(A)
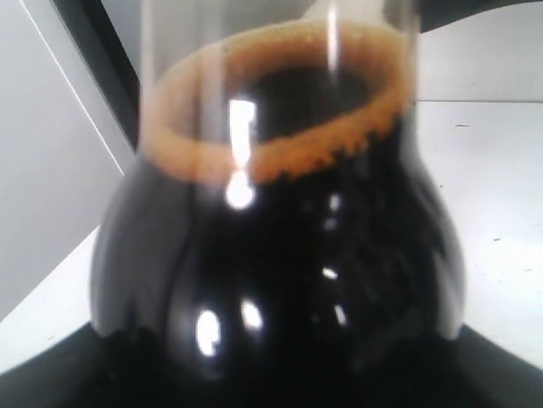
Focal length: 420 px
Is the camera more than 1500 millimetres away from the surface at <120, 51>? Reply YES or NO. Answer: NO
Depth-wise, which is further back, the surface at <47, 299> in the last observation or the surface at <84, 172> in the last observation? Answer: The surface at <84, 172> in the last observation
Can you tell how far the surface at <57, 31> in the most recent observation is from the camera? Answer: Approximately 822 millimetres
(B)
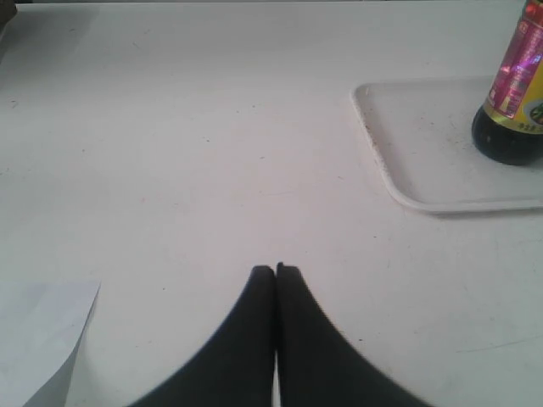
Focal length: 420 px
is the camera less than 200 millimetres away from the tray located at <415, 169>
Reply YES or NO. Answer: NO
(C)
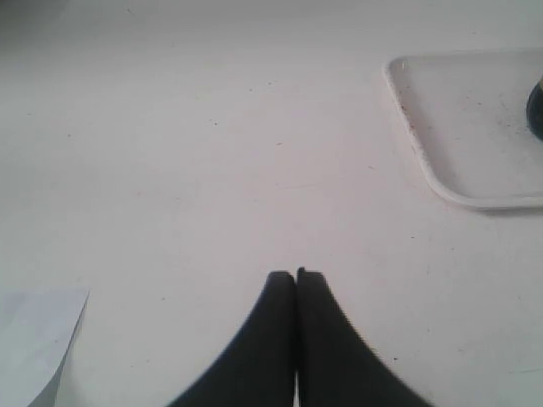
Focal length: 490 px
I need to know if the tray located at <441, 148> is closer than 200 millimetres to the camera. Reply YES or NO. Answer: NO
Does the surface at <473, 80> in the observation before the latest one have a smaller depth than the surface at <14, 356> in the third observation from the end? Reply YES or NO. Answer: NO
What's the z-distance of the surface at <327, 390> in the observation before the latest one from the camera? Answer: Approximately 63 millimetres
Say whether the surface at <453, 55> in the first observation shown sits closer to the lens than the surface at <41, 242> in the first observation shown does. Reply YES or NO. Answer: YES
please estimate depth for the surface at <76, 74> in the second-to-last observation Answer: Approximately 492 millimetres
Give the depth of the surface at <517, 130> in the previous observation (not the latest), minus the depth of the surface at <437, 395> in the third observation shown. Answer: 104 millimetres
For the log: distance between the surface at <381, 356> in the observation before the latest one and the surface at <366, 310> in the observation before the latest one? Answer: Approximately 30 millimetres
